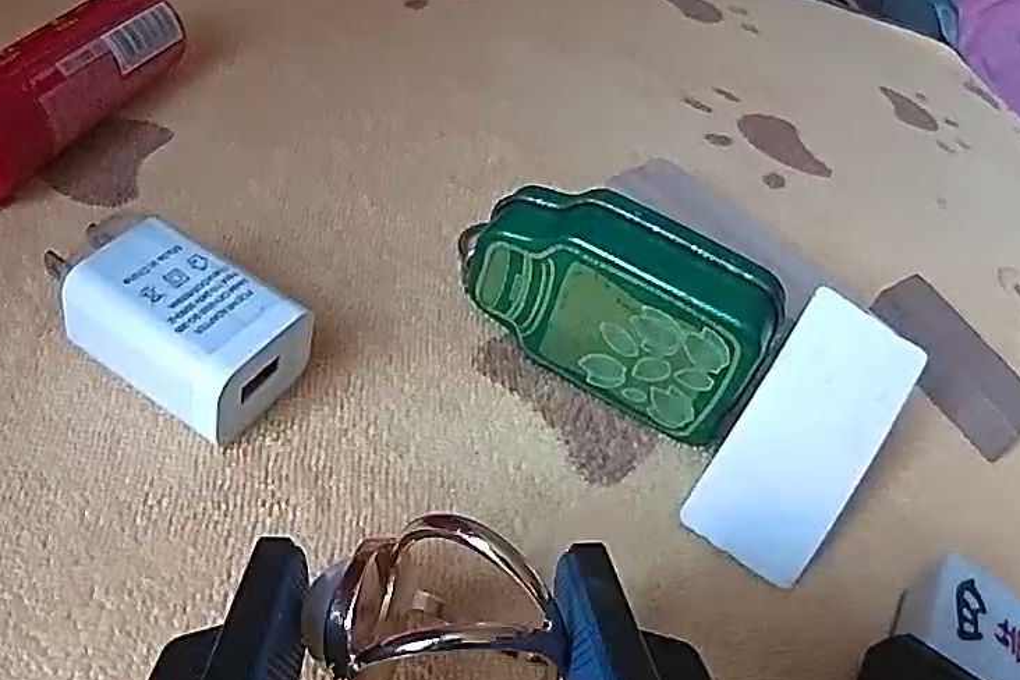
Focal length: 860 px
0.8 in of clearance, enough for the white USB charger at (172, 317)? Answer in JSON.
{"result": false}
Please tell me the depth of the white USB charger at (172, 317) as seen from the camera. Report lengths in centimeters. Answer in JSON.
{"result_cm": 15.6}
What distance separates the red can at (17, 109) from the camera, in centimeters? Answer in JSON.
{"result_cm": 19.1}
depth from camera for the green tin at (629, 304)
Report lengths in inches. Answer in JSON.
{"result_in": 6.7}
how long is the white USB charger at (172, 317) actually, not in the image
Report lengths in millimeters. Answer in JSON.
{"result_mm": 49}
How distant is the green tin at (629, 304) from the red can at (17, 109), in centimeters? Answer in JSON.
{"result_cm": 15.3}
